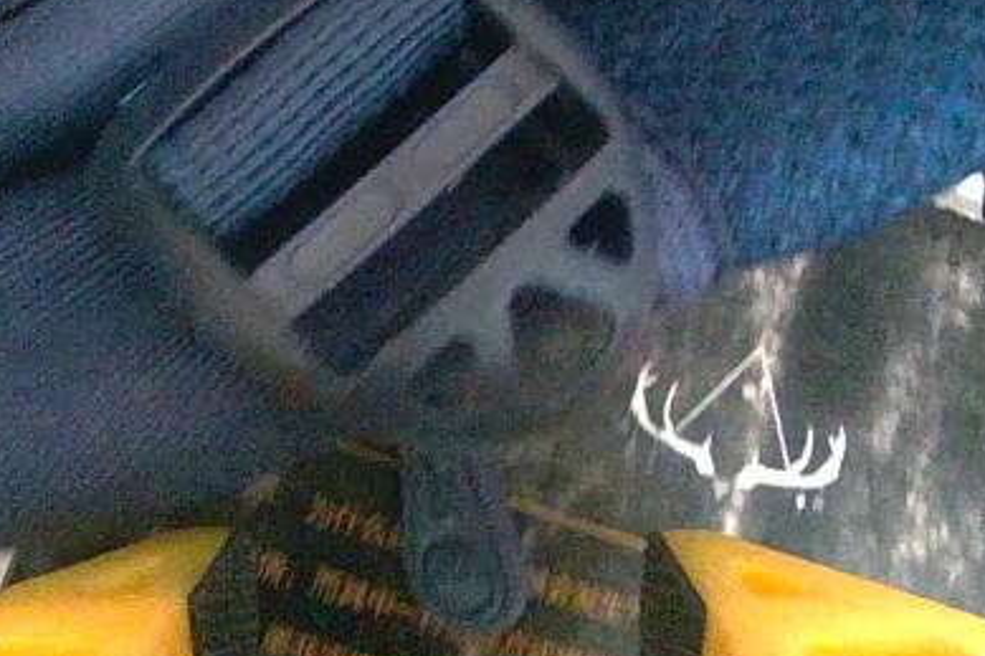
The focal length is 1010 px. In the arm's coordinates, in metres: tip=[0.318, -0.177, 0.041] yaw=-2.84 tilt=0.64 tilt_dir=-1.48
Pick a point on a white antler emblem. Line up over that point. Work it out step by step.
White antler emblem: pixel (735, 424)
Going straight down, the gripper lands at: (419, 544)
Error right in the picture ≈ 0.041 m
Error up in the picture ≈ 0.013 m
Picture right, in the arm's axes = (cos(yaw), sin(yaw)) = (cos(-2.84), sin(-2.84)) = (-0.955, -0.297)
Picture up, in the arm's axes = (-sin(yaw), cos(yaw)) = (0.297, -0.955)
Move = error right × picture right + error up × picture up = 0.041 × (-0.955, -0.297) + 0.013 × (0.297, -0.955) = (-0.035, -0.025) m
New position = tip + move = (0.318, -0.177) + (-0.035, -0.025) = (0.283, -0.202) m
Distance to move = √((-0.035)² + (-0.025)²) = 0.043 m
Lined up already (within 0.02 m)? 0.043 ≥ 0.02, so no
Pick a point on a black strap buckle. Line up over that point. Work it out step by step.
Black strap buckle: pixel (388, 221)
Going straight down, the gripper lands at: (419, 544)
Error right in the picture ≈ -0.009 m
Error up in the picture ≈ 0.030 m
Picture right, in the arm's axes = (cos(yaw), sin(yaw)) = (cos(-2.84), sin(-2.84)) = (-0.955, -0.297)
Picture up, in the arm's axes = (-sin(yaw), cos(yaw)) = (0.297, -0.955)
Move = error right × picture right + error up × picture up = -0.009 × (-0.955, -0.297) + 0.030 × (0.297, -0.955) = (0.018, -0.026) m
New position = tip + move = (0.318, -0.177) + (0.018, -0.026) = (0.336, -0.203) m
Distance to move = √(0.018² + (-0.026)²) = 0.032 m
Lined up already (within 0.02 m)? 0.032 ≥ 0.02, so no
